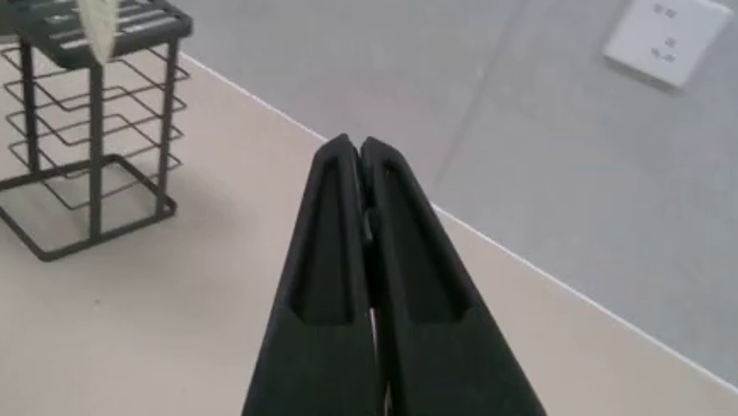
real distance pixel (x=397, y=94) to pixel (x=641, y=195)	30.1 centimetres.
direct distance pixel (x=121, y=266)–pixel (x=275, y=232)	16.0 centimetres.
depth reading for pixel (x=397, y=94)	71.5 centimetres.
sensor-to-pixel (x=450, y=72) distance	66.1 centimetres.
